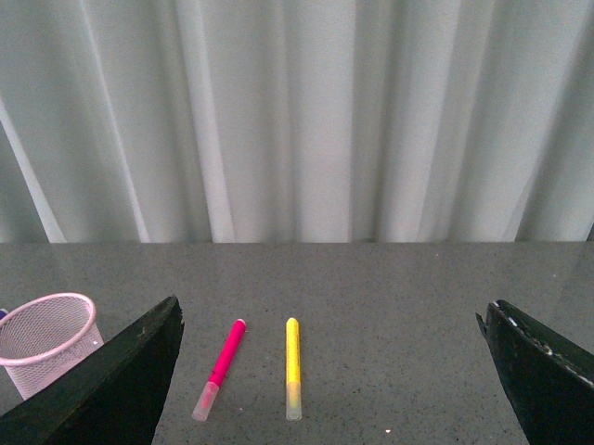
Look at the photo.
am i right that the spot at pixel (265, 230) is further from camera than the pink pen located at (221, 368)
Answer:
yes
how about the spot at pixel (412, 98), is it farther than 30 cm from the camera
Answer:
yes
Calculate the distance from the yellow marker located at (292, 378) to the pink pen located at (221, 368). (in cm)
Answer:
8.0
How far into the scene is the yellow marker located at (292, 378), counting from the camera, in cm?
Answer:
38.9
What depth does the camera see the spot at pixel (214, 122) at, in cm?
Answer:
54.2
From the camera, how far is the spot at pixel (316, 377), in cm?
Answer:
40.3
